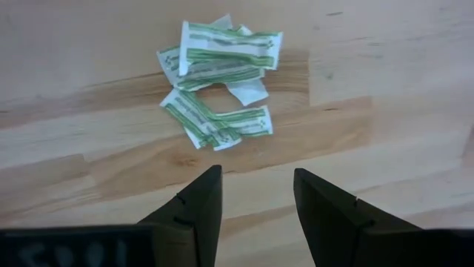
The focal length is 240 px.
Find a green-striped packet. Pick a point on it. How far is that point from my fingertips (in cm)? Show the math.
Where the fingertips would meet: pixel (261, 177), depth ≈ 11.0 cm
Green-striped packet: pixel (211, 43), depth ≈ 14.1 cm
Ahead = object depth − fingertip depth = 14.1 − 11.0 = 3.1 cm
Right of the fingertips ≈ -2.6 cm
Down from the fingertips ≈ -7.3 cm
Distance = √(ahead² + right² + down²) = √(3.1² + (-2.6)² + (-7.3)²) = 8.3 cm
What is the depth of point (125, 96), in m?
0.155
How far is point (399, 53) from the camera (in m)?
0.166
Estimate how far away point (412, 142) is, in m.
0.199
